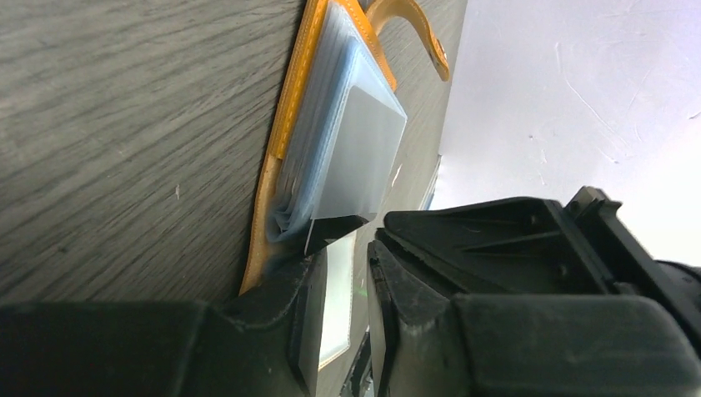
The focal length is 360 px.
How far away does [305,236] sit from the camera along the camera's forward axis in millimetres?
119

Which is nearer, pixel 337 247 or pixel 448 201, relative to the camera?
pixel 337 247

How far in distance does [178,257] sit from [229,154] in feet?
0.09

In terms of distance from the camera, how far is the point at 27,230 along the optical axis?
0.05 meters

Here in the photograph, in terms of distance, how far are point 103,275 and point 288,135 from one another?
0.06 m

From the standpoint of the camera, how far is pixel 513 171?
583mm

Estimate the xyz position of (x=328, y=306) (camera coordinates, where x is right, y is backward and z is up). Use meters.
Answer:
(-0.009, -0.155, -0.047)

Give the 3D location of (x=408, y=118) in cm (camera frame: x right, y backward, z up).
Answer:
(4.6, -28.4, 6.3)

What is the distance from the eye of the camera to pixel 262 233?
4.16 inches

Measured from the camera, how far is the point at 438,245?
15.8cm

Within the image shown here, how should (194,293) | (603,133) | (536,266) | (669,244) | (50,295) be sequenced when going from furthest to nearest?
(669,244) → (603,133) → (536,266) → (194,293) → (50,295)

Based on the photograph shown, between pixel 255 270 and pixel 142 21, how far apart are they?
7.0cm

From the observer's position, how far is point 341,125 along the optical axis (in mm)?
110

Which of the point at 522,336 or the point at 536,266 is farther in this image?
the point at 536,266

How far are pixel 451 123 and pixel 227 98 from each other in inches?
20.95

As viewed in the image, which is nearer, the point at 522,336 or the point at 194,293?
the point at 522,336

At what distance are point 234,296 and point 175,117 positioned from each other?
58mm

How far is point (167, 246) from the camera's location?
75 millimetres

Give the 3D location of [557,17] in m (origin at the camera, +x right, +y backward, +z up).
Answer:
(0.254, -0.440, 0.222)

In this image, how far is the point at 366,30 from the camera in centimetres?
13.2

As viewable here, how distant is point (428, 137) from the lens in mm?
423

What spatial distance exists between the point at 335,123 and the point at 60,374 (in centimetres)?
8.6

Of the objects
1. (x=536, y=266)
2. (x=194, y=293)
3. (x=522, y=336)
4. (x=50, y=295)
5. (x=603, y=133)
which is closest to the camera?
(x=522, y=336)
